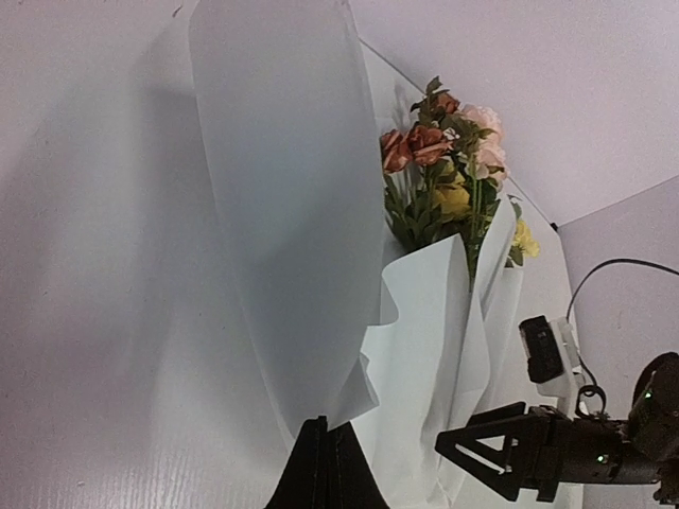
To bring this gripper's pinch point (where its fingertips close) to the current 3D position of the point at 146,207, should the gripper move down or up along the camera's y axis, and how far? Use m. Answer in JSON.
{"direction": "up", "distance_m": 0.077}

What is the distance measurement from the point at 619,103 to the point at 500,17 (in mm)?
314

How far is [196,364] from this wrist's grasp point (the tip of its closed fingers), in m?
0.128

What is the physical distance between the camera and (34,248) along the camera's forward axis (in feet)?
0.501

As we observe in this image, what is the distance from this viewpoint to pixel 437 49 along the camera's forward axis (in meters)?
0.508

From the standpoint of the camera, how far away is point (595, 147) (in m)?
0.615

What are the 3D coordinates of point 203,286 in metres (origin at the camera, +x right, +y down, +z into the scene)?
(-0.079, 0.024, 0.214)

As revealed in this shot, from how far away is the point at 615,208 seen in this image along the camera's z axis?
0.746 meters

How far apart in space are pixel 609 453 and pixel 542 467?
0.064 meters

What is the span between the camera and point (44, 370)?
138mm

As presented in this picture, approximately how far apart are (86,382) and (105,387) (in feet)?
0.036

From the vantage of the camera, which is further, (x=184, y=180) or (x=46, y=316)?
(x=184, y=180)

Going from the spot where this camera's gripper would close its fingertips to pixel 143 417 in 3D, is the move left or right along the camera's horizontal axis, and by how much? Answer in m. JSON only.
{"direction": "left", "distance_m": 0.101}

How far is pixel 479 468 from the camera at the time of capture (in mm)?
223

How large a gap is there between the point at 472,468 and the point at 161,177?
0.308 metres

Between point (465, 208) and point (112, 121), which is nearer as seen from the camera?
point (112, 121)

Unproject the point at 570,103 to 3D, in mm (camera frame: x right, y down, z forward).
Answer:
(451, -272, 539)

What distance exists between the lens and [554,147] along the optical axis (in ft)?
2.109

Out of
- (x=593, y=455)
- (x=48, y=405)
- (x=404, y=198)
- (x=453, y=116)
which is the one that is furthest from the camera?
(x=453, y=116)

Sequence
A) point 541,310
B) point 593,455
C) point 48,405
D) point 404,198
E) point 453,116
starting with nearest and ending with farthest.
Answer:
point 48,405, point 593,455, point 404,198, point 453,116, point 541,310

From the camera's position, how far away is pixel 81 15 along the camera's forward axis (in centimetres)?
20.5

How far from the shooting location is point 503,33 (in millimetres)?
456

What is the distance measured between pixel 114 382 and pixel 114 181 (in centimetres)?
12.0

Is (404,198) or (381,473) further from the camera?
(404,198)

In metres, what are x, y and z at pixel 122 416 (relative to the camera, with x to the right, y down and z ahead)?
(-0.111, 0.089, 0.156)

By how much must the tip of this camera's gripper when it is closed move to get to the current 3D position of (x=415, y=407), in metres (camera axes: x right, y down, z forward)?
(0.069, 0.078, 0.175)

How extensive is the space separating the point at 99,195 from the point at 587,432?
15.06 inches
